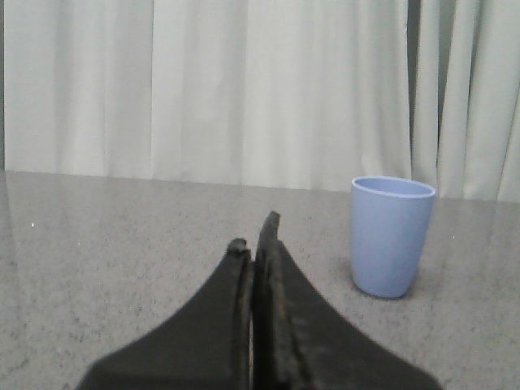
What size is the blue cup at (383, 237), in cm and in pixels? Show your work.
Real size ≈ 12.4 cm
Endpoints: (372, 294), (395, 178)
Apparent size = √((395 - 372)² + (294 - 178)²) = 118 px
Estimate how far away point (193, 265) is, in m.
0.440
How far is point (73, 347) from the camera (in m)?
0.293
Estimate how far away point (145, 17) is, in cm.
74.5
